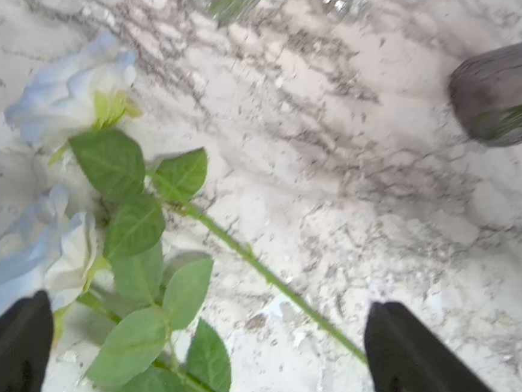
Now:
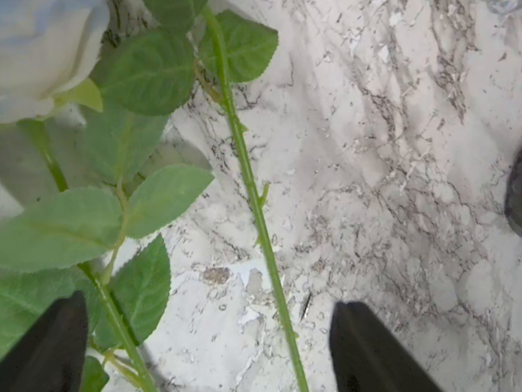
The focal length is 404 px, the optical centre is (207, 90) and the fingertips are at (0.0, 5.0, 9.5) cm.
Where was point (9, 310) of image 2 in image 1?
out of view
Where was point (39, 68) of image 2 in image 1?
[71, 265]
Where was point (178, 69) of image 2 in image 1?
[148, 215]
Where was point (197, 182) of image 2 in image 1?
[203, 269]
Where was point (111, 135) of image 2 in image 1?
[130, 276]
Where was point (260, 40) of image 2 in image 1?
[193, 162]
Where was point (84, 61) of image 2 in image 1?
[92, 247]
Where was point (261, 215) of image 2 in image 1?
[262, 264]
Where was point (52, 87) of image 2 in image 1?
[83, 271]
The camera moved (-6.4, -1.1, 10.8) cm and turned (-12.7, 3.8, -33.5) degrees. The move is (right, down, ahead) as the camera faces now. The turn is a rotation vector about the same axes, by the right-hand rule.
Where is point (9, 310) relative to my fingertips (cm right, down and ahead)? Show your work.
In image 1: out of view, so can't triangulate
Estimated depth ≈ 14.7 cm
Right of the camera ≈ -7.2 cm
Down from the camera ≈ 7.5 cm
Offset = (right, down, depth) - fingertips = (-7.2, 7.5, 14.7) - (0.0, 5.0, 9.5) = (-7.2, 2.5, 5.2) cm
Between the fingers? no
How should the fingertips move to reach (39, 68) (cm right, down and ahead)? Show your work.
In image 1: (71, 265)
Lens distortion: small, but non-square pixels can throw off triangulation
Estimated depth ≈ 9.9 cm
Right of the camera = (x - centre x) · depth / focal length = (39 - 207) · 9.9 / 404 = -4.1 cm
Down from the camera = (y - centre y) · depth / focal length = (68 - 90) · 9.9 / 404 = -0.5 cm
Offset = (right, down, depth) - fingertips = (-4.1, -0.5, 9.9) - (0.0, 5.0, 9.5) = (-4.1, -5.5, 0.4) cm
Between the fingers? no
